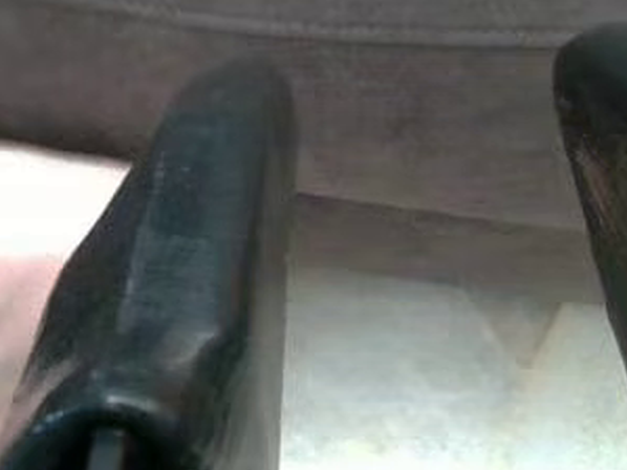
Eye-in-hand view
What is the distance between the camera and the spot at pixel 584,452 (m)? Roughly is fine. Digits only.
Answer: 0.56
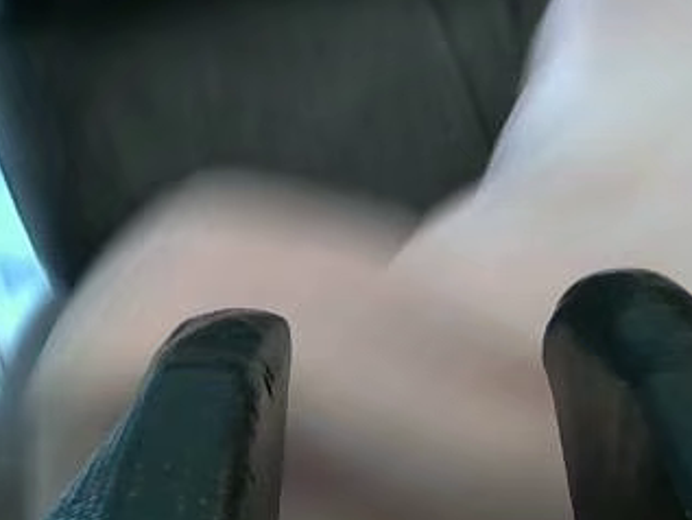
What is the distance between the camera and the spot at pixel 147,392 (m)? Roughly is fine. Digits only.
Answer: 0.07
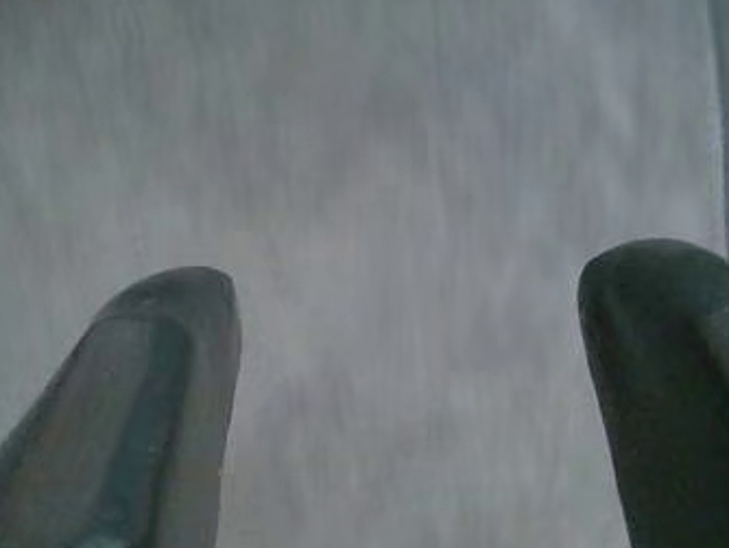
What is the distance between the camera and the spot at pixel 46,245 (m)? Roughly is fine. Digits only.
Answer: 0.24
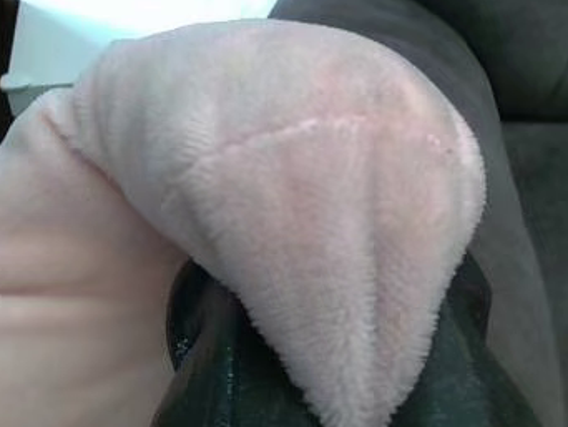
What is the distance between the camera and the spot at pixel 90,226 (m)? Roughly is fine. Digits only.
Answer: 0.11
